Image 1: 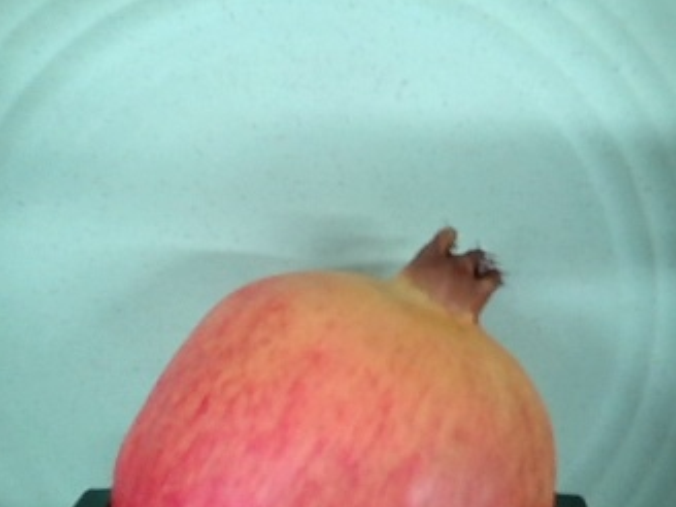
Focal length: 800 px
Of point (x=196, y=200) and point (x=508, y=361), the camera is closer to point (x=508, y=361).
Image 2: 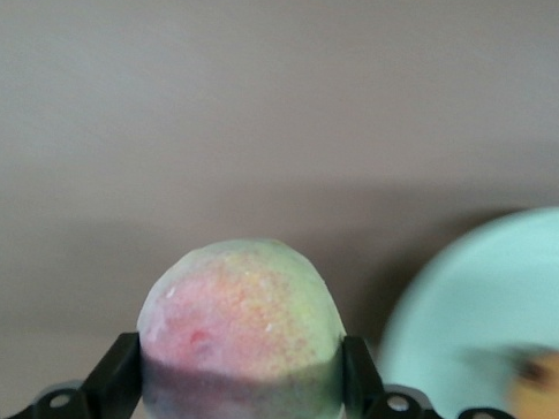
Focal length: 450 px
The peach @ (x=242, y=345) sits 13 cm from the camera.
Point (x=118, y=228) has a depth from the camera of 30 cm.
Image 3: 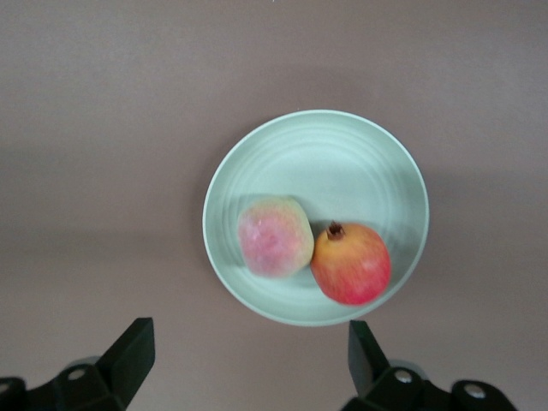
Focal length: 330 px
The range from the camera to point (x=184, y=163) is 34 cm.
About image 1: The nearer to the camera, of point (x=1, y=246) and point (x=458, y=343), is point (x=458, y=343).
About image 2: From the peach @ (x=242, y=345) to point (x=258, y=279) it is 2 cm.
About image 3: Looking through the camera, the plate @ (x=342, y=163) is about 34 cm away.
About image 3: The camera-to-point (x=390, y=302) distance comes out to 39 cm.
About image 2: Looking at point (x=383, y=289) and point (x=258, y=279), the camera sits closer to point (x=258, y=279).
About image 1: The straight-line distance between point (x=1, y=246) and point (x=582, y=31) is 13 cm.
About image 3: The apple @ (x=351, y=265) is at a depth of 29 cm.
